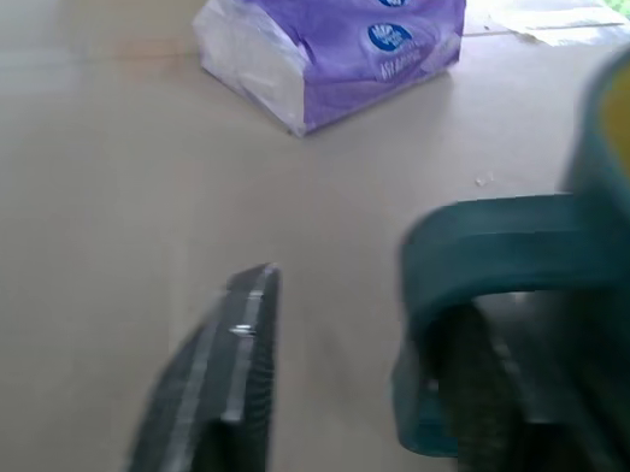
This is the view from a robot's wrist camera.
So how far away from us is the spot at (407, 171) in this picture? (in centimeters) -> Approximately 21.0 centimeters.
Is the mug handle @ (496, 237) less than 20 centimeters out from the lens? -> yes
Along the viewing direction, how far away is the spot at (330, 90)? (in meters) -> The camera is 0.223 meters from the spot at (330, 90).
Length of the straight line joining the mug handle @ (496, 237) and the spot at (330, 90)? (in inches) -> Close to 6.6 inches.
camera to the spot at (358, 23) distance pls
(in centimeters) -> About 23.7 centimeters from the camera.
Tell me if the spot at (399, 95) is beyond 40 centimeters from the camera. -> no
